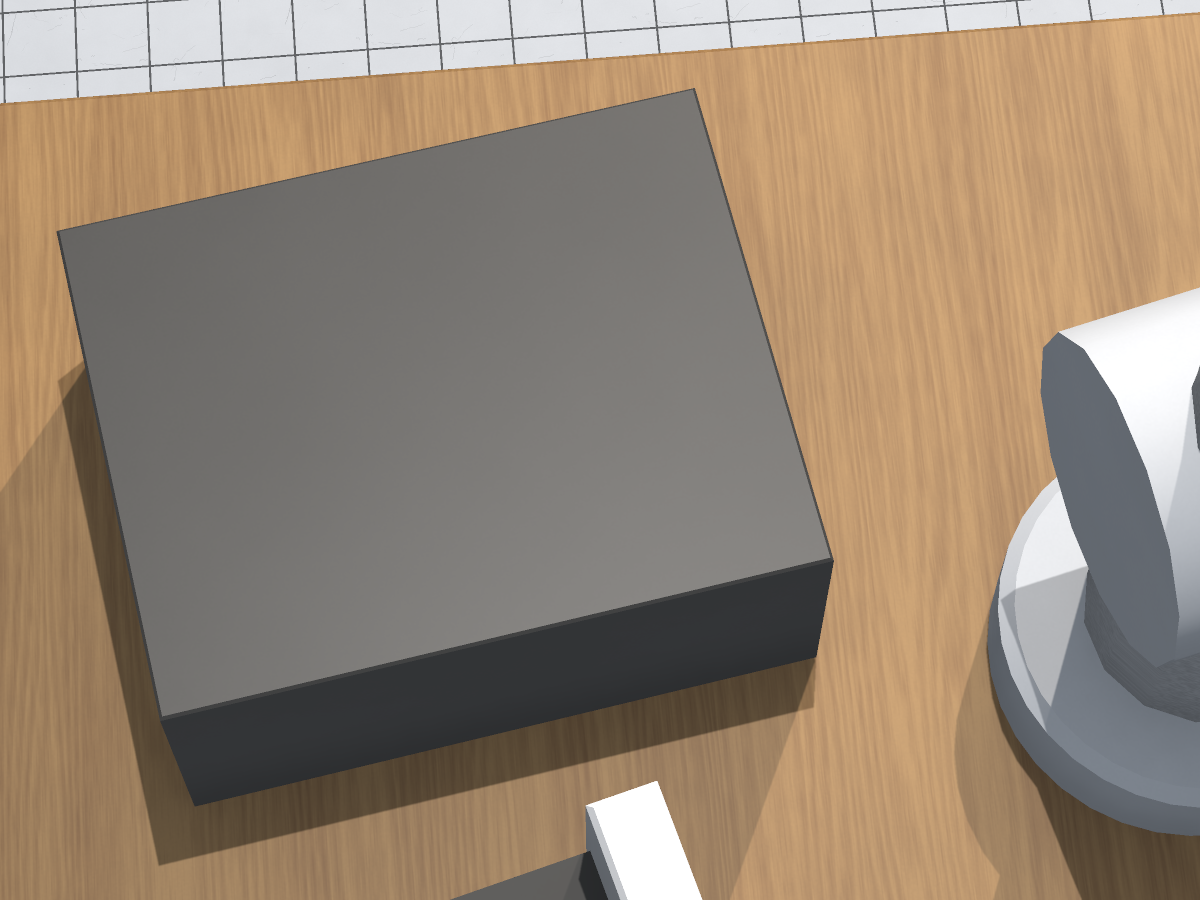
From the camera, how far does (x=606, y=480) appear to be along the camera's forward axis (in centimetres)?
87.6

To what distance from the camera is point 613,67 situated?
1.011 meters

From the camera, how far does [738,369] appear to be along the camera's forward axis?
2.913 ft

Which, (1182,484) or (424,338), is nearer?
(1182,484)

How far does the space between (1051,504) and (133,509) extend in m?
0.246

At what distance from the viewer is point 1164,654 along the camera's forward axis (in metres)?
0.788

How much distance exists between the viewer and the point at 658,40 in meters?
2.065

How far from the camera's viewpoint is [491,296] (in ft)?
2.939

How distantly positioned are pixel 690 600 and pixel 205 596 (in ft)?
0.405

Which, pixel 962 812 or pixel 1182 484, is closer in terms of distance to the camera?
pixel 1182 484

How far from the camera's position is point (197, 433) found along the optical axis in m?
0.881

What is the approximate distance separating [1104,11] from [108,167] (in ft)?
3.868

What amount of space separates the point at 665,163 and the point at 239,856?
0.219m

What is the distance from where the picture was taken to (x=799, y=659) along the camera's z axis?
939 millimetres

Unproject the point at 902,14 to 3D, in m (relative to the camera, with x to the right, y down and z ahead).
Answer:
(0.184, -0.265, 2.072)

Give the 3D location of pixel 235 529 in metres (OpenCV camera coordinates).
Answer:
(-0.093, 0.020, 0.871)

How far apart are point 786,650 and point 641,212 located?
127 millimetres

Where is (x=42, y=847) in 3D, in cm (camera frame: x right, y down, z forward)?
(-15.1, 10.8, 92.2)

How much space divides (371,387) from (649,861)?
0.370 metres

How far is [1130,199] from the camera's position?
99.4 centimetres
